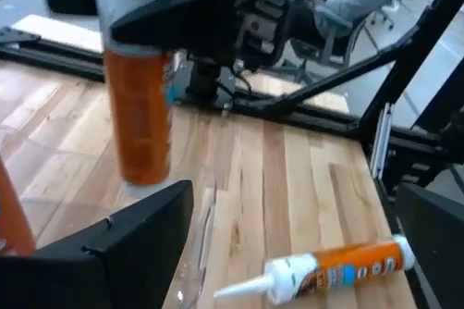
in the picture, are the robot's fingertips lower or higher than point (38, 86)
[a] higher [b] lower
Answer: b
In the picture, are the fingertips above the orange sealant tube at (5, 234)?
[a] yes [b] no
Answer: a
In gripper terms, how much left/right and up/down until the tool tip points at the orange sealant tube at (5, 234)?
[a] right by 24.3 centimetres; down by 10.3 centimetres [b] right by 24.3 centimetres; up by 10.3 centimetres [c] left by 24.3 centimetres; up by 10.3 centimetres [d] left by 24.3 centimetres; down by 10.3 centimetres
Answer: d
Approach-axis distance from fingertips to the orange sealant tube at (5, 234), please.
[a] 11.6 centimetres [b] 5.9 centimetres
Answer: a
